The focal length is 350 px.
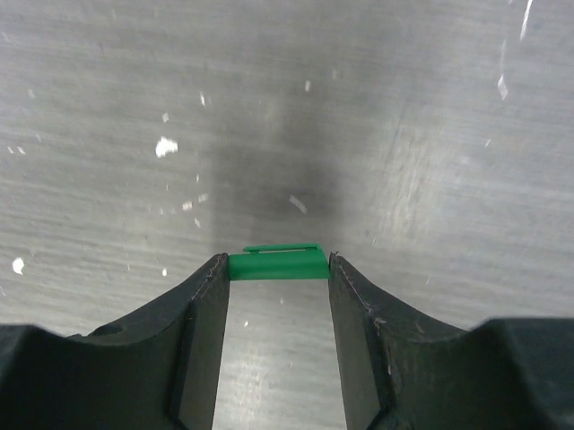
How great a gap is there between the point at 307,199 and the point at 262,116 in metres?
0.041

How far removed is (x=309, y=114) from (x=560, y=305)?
149 millimetres

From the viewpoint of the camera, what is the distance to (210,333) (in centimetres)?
10.7

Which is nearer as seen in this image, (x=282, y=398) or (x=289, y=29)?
(x=289, y=29)

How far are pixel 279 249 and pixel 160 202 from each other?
60 mm

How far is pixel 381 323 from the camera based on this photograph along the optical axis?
7.7 cm

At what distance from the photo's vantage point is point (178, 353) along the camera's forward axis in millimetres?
77

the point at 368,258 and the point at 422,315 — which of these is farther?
the point at 368,258

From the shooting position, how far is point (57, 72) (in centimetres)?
15.1

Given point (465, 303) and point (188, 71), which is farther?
point (465, 303)

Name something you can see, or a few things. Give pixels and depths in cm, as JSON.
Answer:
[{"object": "green pen cap", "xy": [275, 265], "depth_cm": 13.1}]

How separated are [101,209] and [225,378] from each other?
0.369 feet

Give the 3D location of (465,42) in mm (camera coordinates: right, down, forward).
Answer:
(71, -69, 135)

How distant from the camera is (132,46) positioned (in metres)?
0.145

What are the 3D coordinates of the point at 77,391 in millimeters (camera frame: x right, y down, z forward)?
(-27, 23, 46)

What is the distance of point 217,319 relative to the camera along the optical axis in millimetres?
119

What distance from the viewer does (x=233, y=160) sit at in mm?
157

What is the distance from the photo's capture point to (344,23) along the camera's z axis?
0.448 ft
